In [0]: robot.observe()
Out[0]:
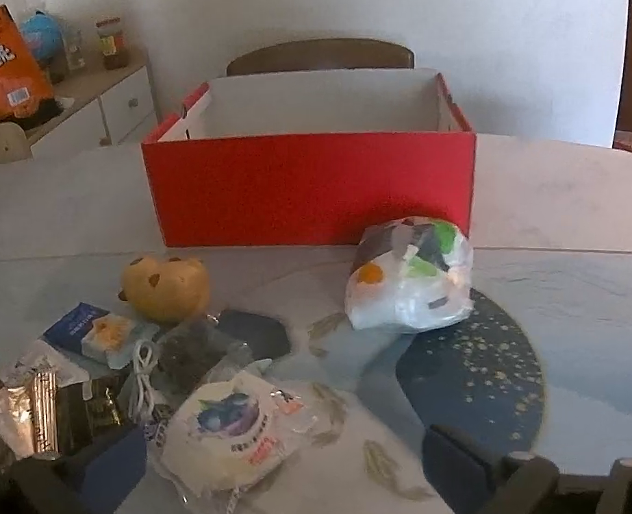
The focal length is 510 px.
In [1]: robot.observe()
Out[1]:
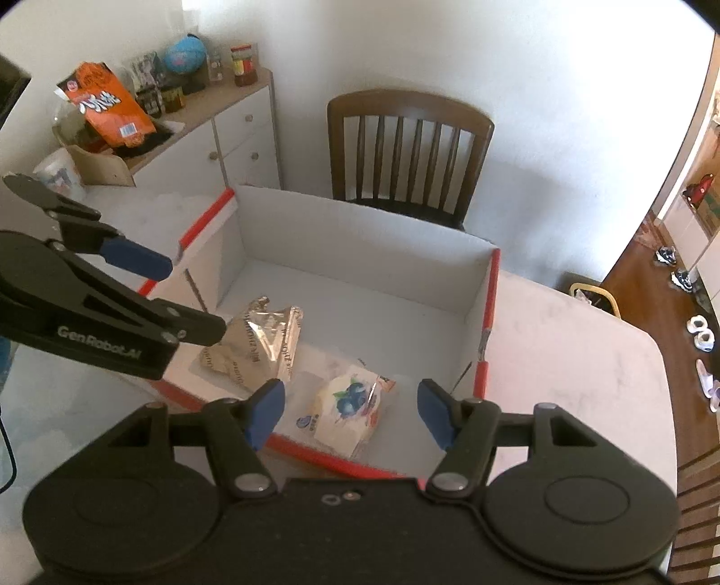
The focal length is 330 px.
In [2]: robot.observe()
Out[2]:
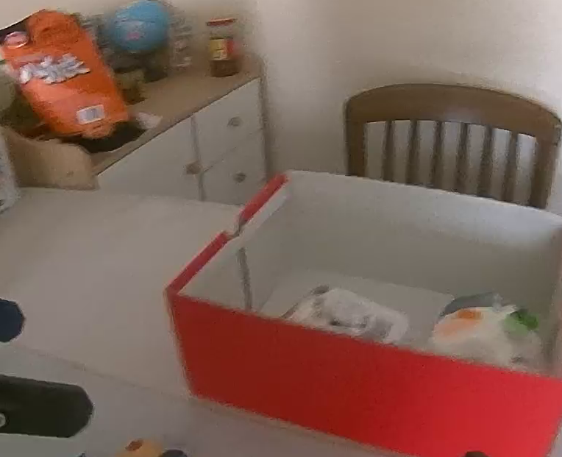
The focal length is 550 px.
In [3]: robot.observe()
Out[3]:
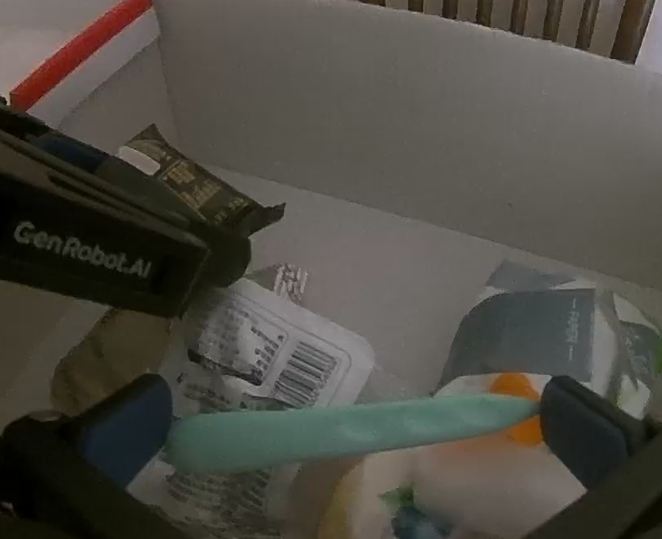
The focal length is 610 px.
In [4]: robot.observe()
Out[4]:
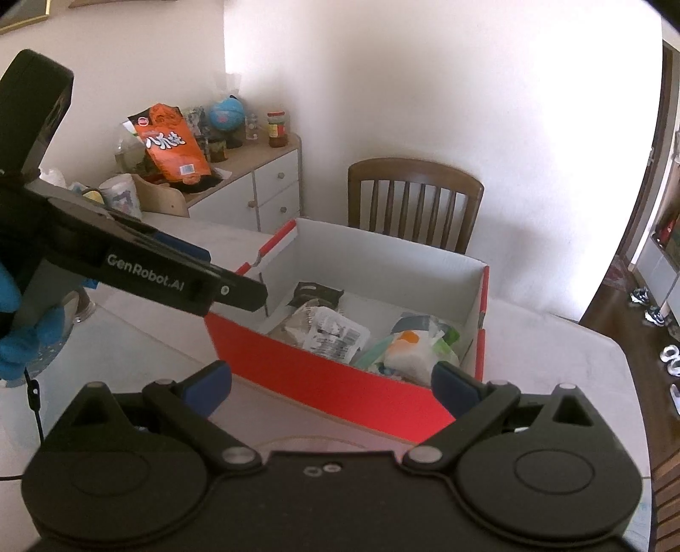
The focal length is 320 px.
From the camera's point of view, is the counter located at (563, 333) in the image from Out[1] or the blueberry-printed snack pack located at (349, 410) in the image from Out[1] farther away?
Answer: the counter
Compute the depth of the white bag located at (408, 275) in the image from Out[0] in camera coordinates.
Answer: approximately 34 cm
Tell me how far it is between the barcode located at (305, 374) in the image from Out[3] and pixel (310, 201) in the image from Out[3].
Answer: approximately 12 cm
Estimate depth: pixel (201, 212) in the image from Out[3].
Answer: approximately 19 cm
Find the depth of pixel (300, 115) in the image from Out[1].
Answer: approximately 95 cm
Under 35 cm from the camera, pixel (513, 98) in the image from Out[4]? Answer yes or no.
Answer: no
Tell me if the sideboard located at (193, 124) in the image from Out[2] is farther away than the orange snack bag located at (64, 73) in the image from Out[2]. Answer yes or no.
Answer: yes
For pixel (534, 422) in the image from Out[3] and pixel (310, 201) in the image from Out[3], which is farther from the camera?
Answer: pixel (310, 201) in the image from Out[3]
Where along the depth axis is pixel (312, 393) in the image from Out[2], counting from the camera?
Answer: approximately 36 cm
